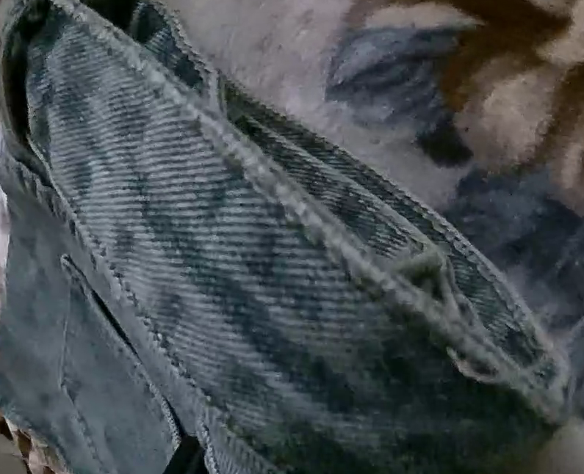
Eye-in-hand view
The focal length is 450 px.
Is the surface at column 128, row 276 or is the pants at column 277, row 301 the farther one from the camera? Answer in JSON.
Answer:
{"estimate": "surface at column 128, row 276"}
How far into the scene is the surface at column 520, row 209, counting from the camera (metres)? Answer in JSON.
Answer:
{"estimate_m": 0.087}
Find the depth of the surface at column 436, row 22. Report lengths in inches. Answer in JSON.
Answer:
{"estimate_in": 3.6}
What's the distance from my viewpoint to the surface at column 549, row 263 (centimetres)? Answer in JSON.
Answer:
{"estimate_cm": 8.4}
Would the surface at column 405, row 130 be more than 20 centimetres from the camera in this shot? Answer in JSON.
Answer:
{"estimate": false}
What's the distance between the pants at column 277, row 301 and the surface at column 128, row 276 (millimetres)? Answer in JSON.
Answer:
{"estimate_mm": 40}
